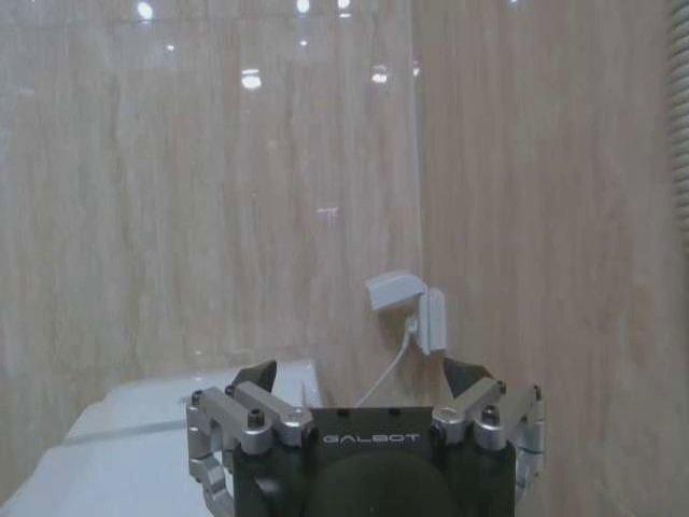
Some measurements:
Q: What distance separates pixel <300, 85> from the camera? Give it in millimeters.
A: Estimated at 834mm.
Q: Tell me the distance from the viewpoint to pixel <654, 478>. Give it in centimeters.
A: Depth: 26.0cm.
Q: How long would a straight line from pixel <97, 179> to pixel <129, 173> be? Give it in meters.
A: Roughly 0.072m in a straight line.
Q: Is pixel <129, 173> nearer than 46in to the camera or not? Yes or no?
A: Yes
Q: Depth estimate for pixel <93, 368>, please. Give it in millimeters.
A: The depth is 786mm.
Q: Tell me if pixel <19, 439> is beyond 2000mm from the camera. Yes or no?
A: No
